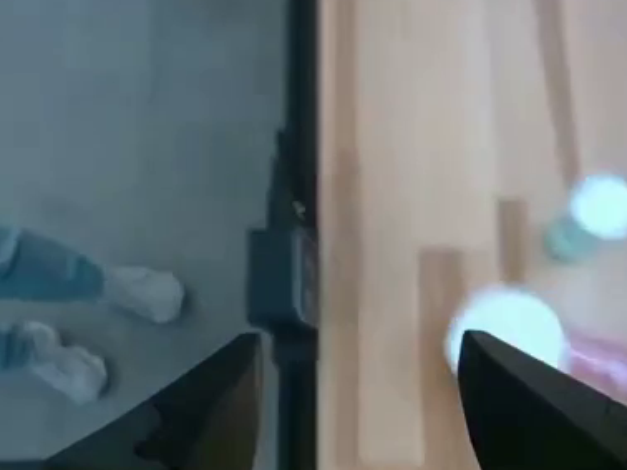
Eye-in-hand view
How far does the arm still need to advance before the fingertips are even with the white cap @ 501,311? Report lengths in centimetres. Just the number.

9.9

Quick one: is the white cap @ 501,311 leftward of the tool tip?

no

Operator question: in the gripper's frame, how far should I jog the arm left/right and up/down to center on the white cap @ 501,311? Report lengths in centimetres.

6.5 right, 3.8 down

